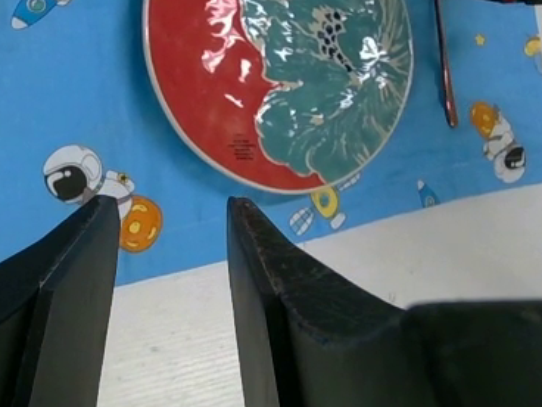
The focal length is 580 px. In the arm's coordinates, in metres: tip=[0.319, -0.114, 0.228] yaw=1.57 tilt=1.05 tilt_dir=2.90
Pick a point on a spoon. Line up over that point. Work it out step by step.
Spoon: pixel (441, 34)
Going straight down, the gripper lands at: (46, 209)
Error right in the picture ≈ 0.314 m
Error up in the picture ≈ 0.142 m
Picture right, in the arm's axes = (cos(yaw), sin(yaw)) = (cos(1.57), sin(1.57)) = (0.001, 1.000)
Picture up, in the arm's axes = (-sin(yaw), cos(yaw)) = (-1.000, 0.001)
Move = error right × picture right + error up × picture up = 0.314 × (0.001, 1.000) + 0.142 × (-1.000, 0.001) = (-0.142, 0.314) m
Goal = tip + move = (0.319, -0.114) + (-0.142, 0.314) = (0.177, 0.200) m
Distance to move = √((-0.142)² + 0.314²) = 0.345 m
Lined up before the move (within 0.02 m)? 0.345 ≥ 0.02, so no
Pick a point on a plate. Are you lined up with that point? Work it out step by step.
Plate: pixel (276, 34)
Going straight down, the gripper lands at: (46, 209)
Error right in the picture ≈ 0.154 m
Error up in the picture ≈ 0.122 m
Picture right, in the arm's axes = (cos(yaw), sin(yaw)) = (cos(1.57), sin(1.57)) = (0.001, 1.000)
Picture up, in the arm's axes = (-sin(yaw), cos(yaw)) = (-1.000, 0.001)
Move = error right × picture right + error up × picture up = 0.154 × (0.001, 1.000) + 0.122 × (-1.000, 0.001) = (-0.122, 0.154) m
Goal = tip + move = (0.319, -0.114) + (-0.122, 0.154) = (0.197, 0.040) m
Distance to move = √((-0.122)² + 0.154²) = 0.196 m
Lined up (within 0.02 m)? 0.196 ≥ 0.02, so no
